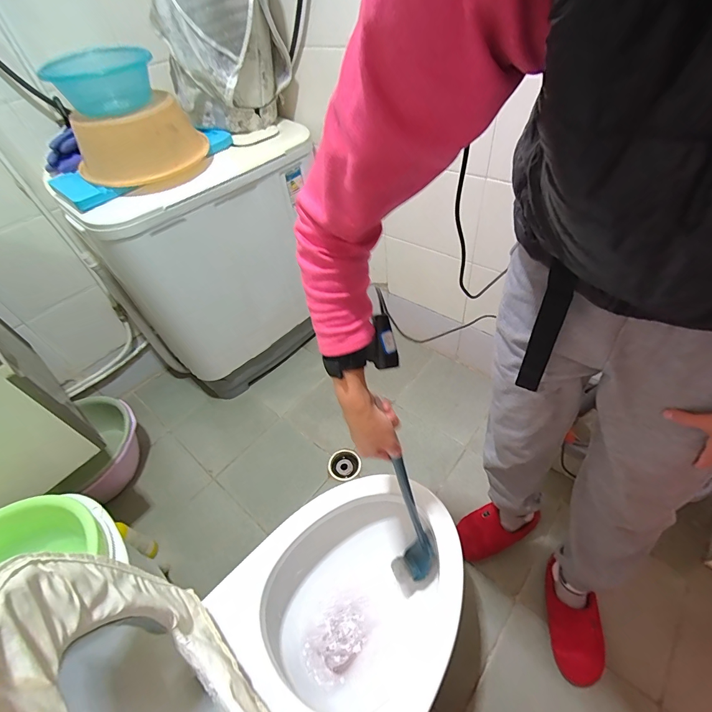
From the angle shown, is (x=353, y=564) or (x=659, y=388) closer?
(x=659, y=388)

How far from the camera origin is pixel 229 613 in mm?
612

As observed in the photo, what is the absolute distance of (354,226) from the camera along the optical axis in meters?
0.314

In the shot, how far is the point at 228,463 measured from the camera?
1.255 m

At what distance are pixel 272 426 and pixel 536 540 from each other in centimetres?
93.5

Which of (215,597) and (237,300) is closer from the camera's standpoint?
(215,597)

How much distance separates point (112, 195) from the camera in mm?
876

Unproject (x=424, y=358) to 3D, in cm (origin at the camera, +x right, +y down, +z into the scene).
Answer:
(27.9, 1.1, 143.8)

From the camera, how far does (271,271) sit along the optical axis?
1.358m

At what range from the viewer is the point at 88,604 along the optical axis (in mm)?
322

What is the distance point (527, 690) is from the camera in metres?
0.792

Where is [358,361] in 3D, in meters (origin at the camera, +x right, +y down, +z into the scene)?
(0.003, 0.007, 0.416)

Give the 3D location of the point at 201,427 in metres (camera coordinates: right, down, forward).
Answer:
(-0.598, 0.279, 1.377)

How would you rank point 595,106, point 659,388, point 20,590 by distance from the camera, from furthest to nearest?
point 659,388, point 20,590, point 595,106

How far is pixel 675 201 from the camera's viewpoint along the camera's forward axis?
0.582 ft

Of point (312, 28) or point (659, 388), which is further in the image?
point (312, 28)

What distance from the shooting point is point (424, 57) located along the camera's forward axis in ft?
0.647

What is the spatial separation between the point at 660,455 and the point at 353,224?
579 millimetres

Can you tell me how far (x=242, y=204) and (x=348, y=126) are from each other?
91.4 cm

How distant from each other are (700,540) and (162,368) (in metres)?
1.930

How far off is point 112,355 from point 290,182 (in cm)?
96.7

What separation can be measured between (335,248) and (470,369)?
116.0cm

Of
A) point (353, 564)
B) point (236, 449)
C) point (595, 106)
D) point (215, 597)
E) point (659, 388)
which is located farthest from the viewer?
point (236, 449)
